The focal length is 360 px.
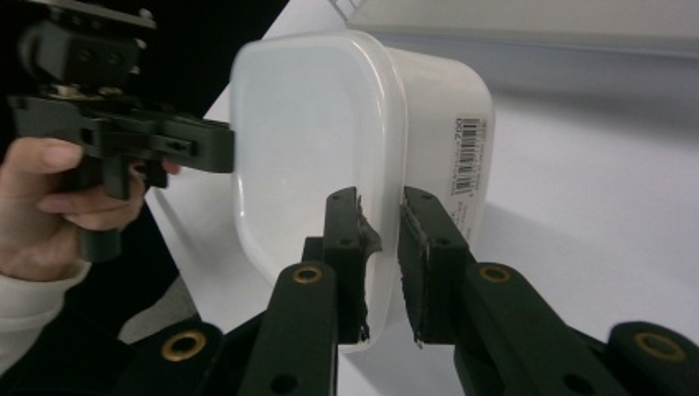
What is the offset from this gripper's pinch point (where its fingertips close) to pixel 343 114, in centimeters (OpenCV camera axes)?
(-1.0, -3.3, 0.3)

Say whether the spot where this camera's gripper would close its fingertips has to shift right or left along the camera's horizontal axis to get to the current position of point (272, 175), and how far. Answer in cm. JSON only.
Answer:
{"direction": "left", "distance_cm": 4.7}

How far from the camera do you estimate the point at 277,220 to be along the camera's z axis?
180mm

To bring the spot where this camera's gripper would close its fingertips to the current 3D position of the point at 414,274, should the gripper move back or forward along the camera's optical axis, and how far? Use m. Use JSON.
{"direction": "back", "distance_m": 0.029}

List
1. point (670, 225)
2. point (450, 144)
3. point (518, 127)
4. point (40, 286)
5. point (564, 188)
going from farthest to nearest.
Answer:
point (40, 286), point (518, 127), point (564, 188), point (670, 225), point (450, 144)

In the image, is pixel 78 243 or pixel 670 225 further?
pixel 78 243

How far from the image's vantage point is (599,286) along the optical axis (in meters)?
0.157

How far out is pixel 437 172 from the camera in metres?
0.125

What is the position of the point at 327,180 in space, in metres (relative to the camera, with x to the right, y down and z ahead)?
(-0.008, -0.006, 0.137)

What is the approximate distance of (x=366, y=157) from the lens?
10.1 centimetres

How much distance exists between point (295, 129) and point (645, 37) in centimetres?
18.3

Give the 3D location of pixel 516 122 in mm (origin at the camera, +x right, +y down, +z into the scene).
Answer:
(102, -45, 217)

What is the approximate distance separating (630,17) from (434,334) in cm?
21.2

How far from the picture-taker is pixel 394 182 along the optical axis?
0.323 feet

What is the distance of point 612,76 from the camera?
194mm

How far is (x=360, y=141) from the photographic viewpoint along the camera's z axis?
0.105m

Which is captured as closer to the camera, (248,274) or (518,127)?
(518,127)

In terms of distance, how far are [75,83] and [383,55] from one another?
0.206 meters

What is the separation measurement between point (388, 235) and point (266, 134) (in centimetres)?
10.2

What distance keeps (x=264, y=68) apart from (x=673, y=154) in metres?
0.193

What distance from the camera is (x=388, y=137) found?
0.096 metres

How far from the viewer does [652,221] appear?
15.6 cm

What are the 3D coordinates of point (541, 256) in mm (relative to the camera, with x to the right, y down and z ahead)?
(95, 29, 176)

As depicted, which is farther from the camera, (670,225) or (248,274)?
(248,274)

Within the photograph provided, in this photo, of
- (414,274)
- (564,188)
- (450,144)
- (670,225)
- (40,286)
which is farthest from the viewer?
(40,286)

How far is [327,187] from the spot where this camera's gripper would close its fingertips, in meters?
0.033

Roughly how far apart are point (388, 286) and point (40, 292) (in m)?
0.288
